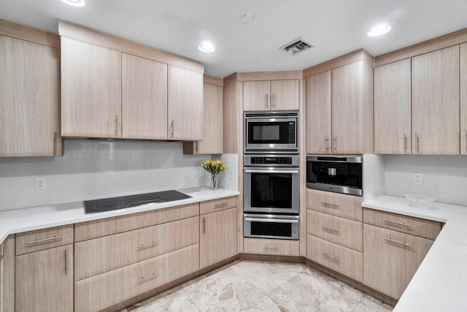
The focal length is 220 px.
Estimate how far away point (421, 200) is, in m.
2.006
